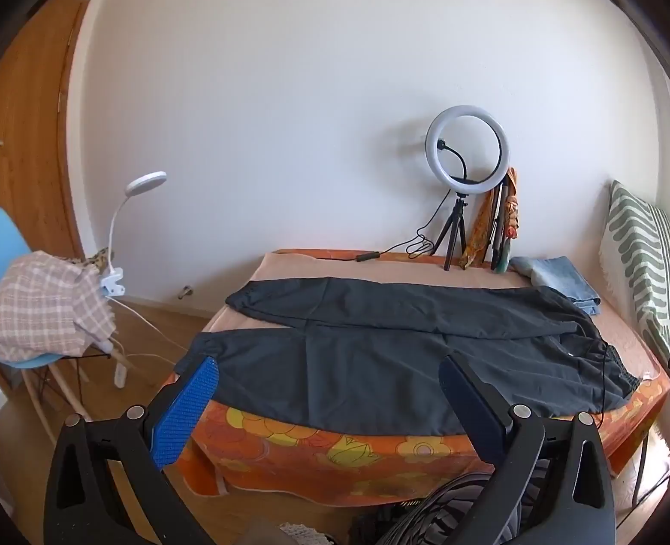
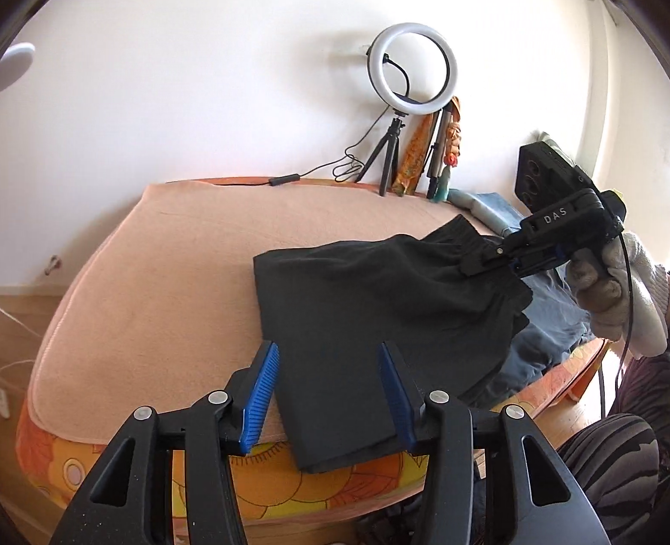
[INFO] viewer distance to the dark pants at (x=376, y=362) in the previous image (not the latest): 39.0 centimeters.
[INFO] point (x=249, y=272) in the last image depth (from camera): 25.9 centimeters.
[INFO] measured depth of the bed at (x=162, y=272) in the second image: 23.3 centimeters.
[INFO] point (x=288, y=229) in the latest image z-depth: 35.6 centimeters.
